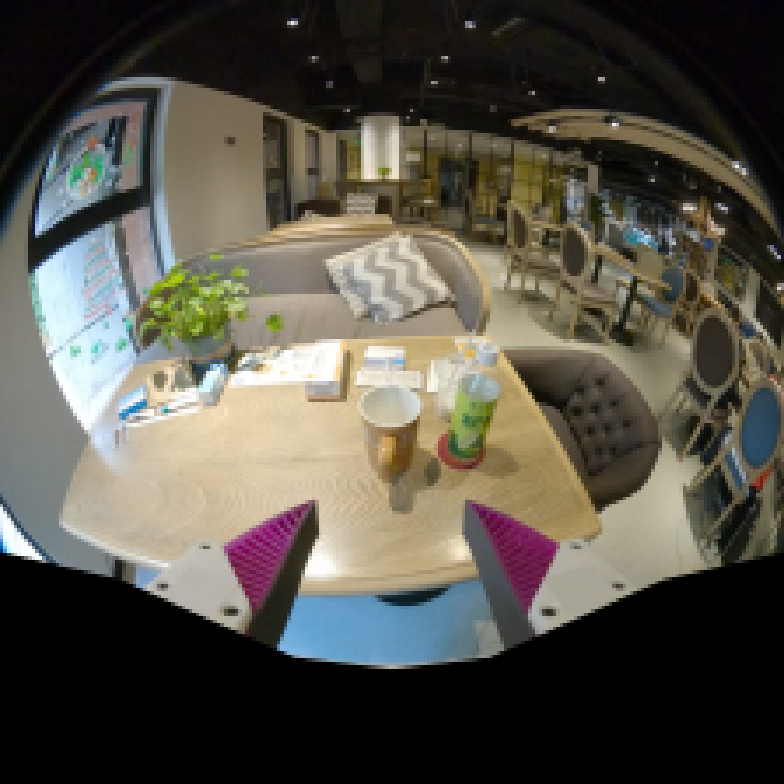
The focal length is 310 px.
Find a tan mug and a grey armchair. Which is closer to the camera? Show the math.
Tan mug: at (390, 414), depth ≈ 48.6 cm
Grey armchair: at (607, 432), depth ≈ 76.4 cm
Compare the depths: 48.6 < 76.4
Closer to the camera: tan mug
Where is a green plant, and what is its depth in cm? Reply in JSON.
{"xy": [187, 306], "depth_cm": 57.9}
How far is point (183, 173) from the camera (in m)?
1.285
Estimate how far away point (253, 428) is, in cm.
56.7
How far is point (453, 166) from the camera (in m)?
4.816
